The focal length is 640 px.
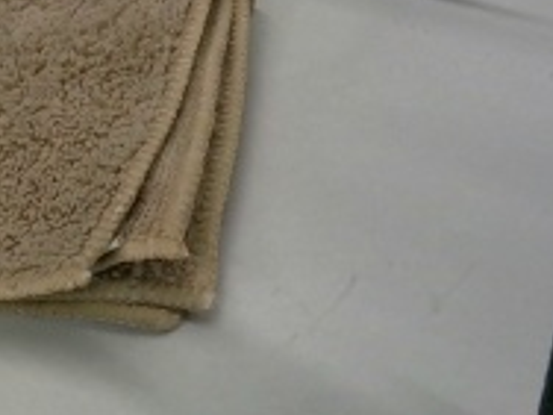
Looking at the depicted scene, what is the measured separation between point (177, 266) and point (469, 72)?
0.098m

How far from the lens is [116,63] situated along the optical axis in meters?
0.182

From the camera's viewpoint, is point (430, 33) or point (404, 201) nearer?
point (404, 201)

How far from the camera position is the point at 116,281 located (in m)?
0.142

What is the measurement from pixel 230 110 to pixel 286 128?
0.053ft

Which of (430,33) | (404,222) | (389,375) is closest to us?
(389,375)

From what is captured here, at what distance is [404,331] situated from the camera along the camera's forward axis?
14.0cm

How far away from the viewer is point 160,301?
141 mm

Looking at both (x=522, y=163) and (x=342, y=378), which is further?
(x=522, y=163)

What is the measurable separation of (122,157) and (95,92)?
3.6 cm

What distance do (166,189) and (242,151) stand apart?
0.036m

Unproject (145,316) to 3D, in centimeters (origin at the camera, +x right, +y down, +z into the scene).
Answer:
(-3.0, 2.5, 14.3)

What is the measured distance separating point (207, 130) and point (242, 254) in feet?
0.107

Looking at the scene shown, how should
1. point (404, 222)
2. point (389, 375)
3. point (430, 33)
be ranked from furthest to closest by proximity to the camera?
point (430, 33) > point (404, 222) > point (389, 375)

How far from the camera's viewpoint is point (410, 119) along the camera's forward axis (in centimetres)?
17.7

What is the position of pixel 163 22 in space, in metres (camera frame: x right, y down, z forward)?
(-0.033, -0.052, 0.184)

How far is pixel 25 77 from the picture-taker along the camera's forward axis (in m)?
0.186

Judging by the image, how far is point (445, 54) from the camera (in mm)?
191

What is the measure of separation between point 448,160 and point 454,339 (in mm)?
49

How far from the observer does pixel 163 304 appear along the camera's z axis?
0.143 metres

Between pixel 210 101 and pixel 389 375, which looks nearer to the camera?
pixel 389 375

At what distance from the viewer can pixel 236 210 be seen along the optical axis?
165mm

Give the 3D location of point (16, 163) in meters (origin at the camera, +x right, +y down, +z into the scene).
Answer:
(-0.069, -0.012, 0.163)
